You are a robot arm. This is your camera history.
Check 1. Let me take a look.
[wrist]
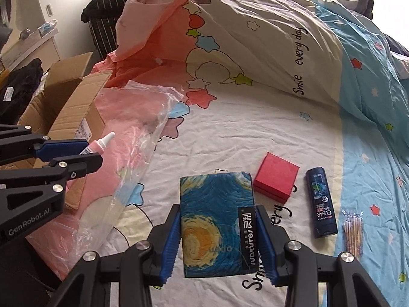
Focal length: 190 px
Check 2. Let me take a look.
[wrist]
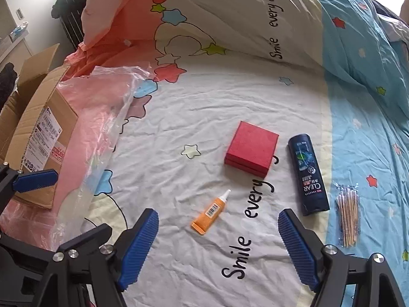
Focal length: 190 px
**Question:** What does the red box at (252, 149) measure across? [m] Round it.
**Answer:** ~0.07m

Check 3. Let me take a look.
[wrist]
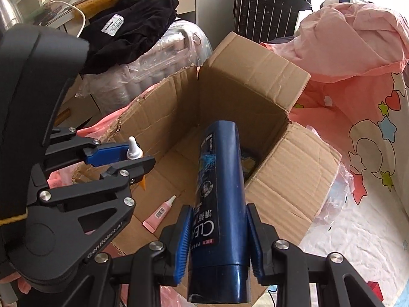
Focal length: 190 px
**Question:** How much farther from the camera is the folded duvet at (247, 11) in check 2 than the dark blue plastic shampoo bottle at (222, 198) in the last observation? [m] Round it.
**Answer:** 0.22m

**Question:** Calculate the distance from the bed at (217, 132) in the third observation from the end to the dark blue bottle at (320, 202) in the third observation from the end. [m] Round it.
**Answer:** ~0.26m

